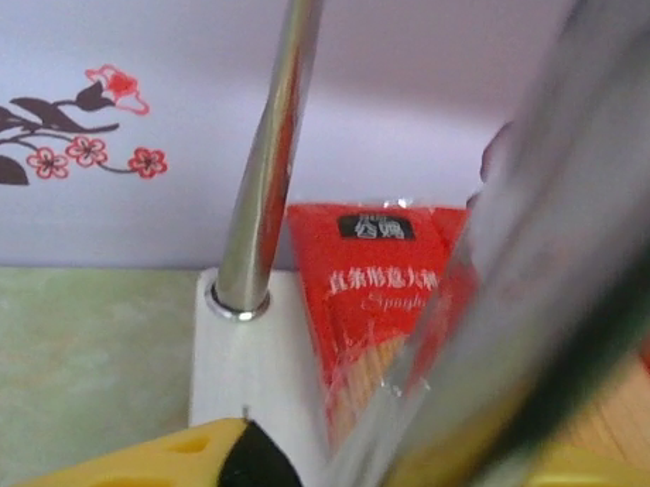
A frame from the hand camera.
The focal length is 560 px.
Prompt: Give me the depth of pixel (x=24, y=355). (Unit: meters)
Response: 0.296m.

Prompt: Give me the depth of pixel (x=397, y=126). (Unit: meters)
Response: 0.333m.

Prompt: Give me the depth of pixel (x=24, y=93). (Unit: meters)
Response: 0.277m.

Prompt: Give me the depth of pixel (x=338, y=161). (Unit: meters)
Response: 0.341m.

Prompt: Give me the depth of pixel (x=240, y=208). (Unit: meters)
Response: 0.232m.

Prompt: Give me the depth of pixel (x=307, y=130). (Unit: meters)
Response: 0.324m.

